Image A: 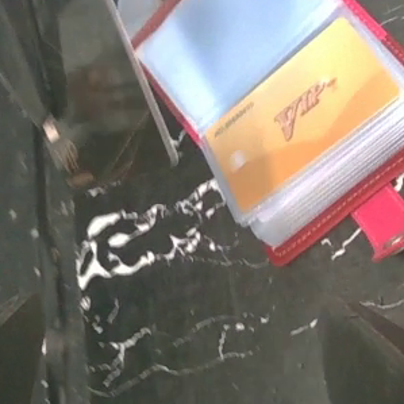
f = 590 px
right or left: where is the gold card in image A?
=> Right.
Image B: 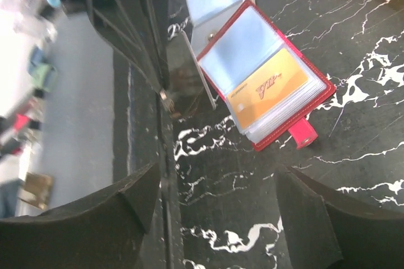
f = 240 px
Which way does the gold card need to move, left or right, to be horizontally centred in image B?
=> Left.
